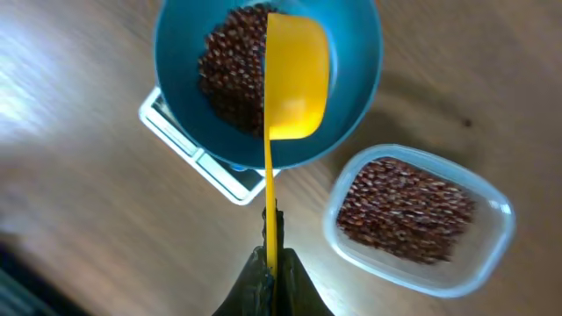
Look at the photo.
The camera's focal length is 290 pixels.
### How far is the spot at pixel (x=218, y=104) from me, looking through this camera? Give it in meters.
0.269 m

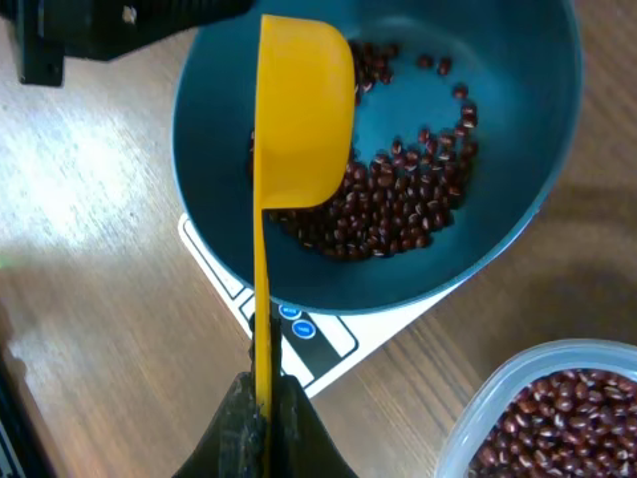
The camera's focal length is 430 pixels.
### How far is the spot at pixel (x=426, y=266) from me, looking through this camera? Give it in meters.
0.210 m

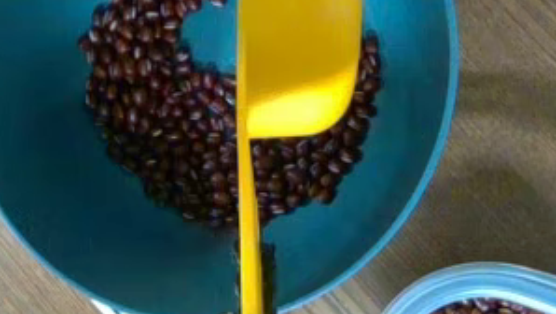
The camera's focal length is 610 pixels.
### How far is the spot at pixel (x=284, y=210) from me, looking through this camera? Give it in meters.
0.246 m

